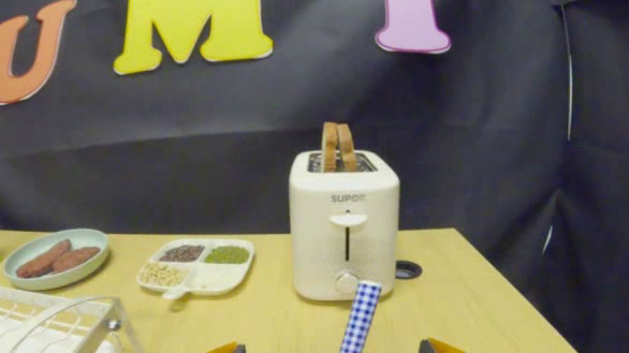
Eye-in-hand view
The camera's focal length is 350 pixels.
Query: need width of the white toaster at x=342, y=203
Result: 0.110 meters
Query: Range to the plate at x=209, y=278?
Result: 0.435 meters
